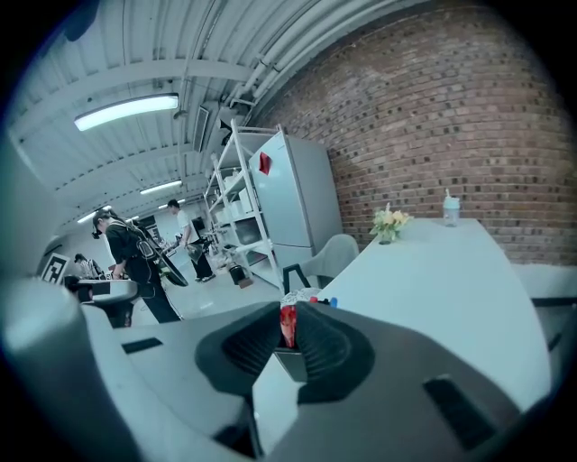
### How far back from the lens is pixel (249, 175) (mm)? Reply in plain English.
In camera coordinates, pixel (249, 175) has a depth of 1282 millimetres.

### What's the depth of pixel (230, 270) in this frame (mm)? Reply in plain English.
The camera sees pixel (230, 270) at a depth of 2132 millimetres.

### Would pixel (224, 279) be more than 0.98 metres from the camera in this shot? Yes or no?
Yes

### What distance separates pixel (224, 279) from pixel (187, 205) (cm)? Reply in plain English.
A string stretched from pixel (224, 279) to pixel (187, 205) would measure 324.1 centimetres.

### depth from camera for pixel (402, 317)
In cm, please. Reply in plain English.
The camera is separated from pixel (402, 317) by 23.1 centimetres.

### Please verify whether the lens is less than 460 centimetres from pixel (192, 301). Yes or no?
Yes

